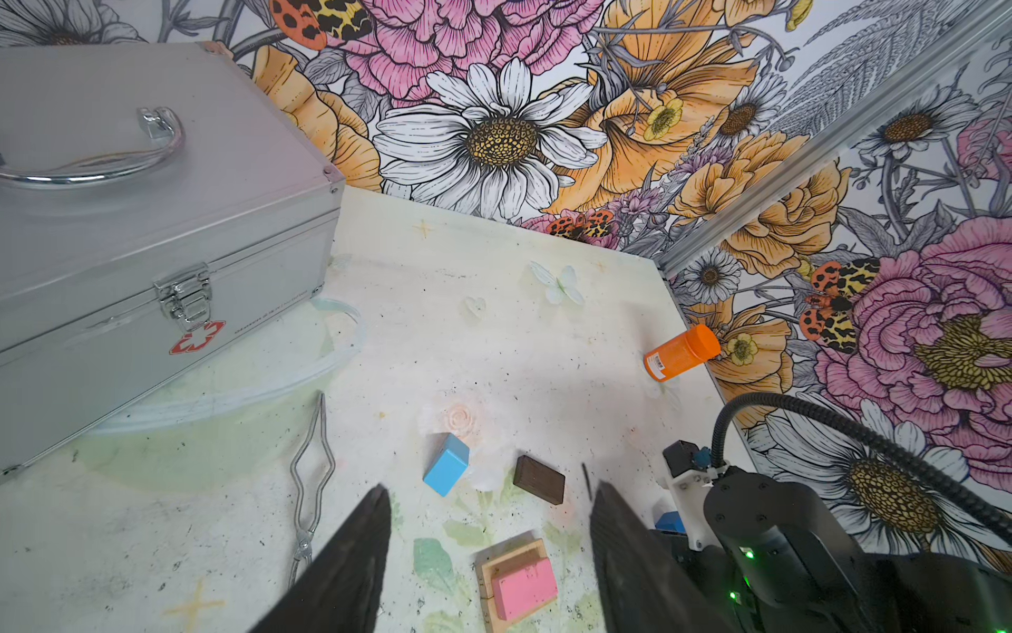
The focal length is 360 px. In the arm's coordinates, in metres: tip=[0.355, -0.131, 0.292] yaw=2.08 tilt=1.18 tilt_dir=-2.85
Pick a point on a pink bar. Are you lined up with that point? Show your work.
Pink bar: pixel (522, 590)
Going straight down, the gripper lands at: (330, 573)
Error right in the picture ≈ 0.165 m
Error up in the picture ≈ -0.011 m
Picture right, in the arm's axes = (cos(yaw), sin(yaw)) = (cos(2.08), sin(2.08)) = (-0.487, 0.873)
Picture up, in the arm's axes = (-sin(yaw), cos(yaw)) = (-0.873, -0.487)
Move = error right × picture right + error up × picture up = 0.165 × (-0.487, 0.873) + (-0.011) × (-0.873, -0.487) = (-0.071, 0.149) m
New position = tip + move = (0.355, -0.131) + (-0.071, 0.149) = (0.284, 0.018) m
Length of the move = √((-0.071)² + 0.149²) = 0.165 m
Lined up (within 0.02 m)? 0.165 ≥ 0.02, so no
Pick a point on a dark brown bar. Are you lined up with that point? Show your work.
Dark brown bar: pixel (535, 478)
Going straight down, the gripper lands at: (330, 573)
Error right in the picture ≈ 0.195 m
Error up in the picture ≈ 0.083 m
Picture right, in the arm's axes = (cos(yaw), sin(yaw)) = (cos(2.08), sin(2.08)) = (-0.487, 0.873)
Picture up, in the arm's axes = (-sin(yaw), cos(yaw)) = (-0.873, -0.487)
Move = error right × picture right + error up × picture up = 0.195 × (-0.487, 0.873) + 0.083 × (-0.873, -0.487) = (-0.167, 0.130) m
New position = tip + move = (0.355, -0.131) + (-0.167, 0.130) = (0.188, -0.001) m
Length of the move = √((-0.167)² + 0.130²) = 0.212 m
Lined up (within 0.02 m)? 0.212 ≥ 0.02, so no
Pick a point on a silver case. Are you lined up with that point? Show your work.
Silver case: pixel (237, 207)
Going straight down, the gripper lands at: (330, 573)
Error right in the picture ≈ -0.125 m
Error up in the picture ≈ 0.174 m
Picture right, in the arm's axes = (cos(yaw), sin(yaw)) = (cos(2.08), sin(2.08)) = (-0.487, 0.873)
Picture up, in the arm's axes = (-sin(yaw), cos(yaw)) = (-0.873, -0.487)
Move = error right × picture right + error up × picture up = -0.125 × (-0.487, 0.873) + 0.174 × (-0.873, -0.487) = (-0.091, -0.194) m
New position = tip + move = (0.355, -0.131) + (-0.091, -0.194) = (0.264, -0.325) m
Length of the move = √((-0.091)² + (-0.194)²) = 0.214 m
Lined up (within 0.02 m)? 0.214 ≥ 0.02, so no
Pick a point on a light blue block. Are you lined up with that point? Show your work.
Light blue block: pixel (448, 469)
Going straight down, the gripper lands at: (330, 573)
Error right in the picture ≈ 0.088 m
Error up in the picture ≈ 0.080 m
Picture right, in the arm's axes = (cos(yaw), sin(yaw)) = (cos(2.08), sin(2.08)) = (-0.487, 0.873)
Picture up, in the arm's axes = (-sin(yaw), cos(yaw)) = (-0.873, -0.487)
Move = error right × picture right + error up × picture up = 0.088 × (-0.487, 0.873) + 0.080 × (-0.873, -0.487) = (-0.113, 0.038) m
New position = tip + move = (0.355, -0.131) + (-0.113, 0.038) = (0.242, -0.093) m
Length of the move = √((-0.113)² + 0.038²) = 0.119 m
Lined up (within 0.02 m)? 0.119 ≥ 0.02, so no
